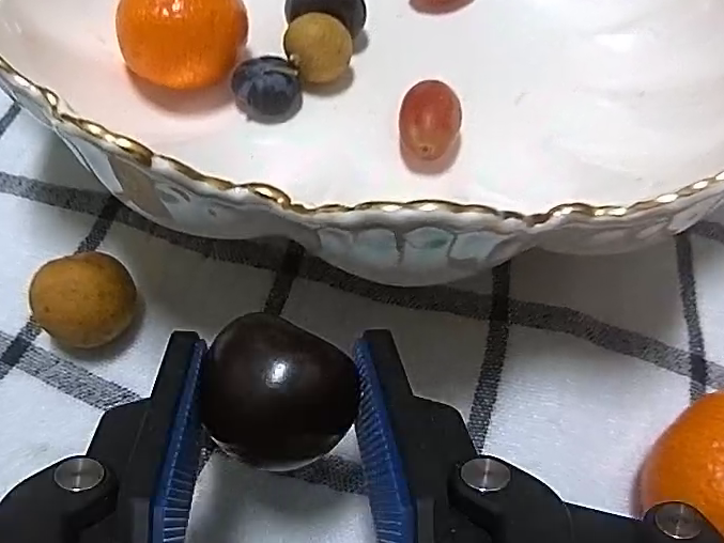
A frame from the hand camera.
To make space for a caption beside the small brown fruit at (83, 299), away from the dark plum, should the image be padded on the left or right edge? Left
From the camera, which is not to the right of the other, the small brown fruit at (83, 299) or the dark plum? The small brown fruit
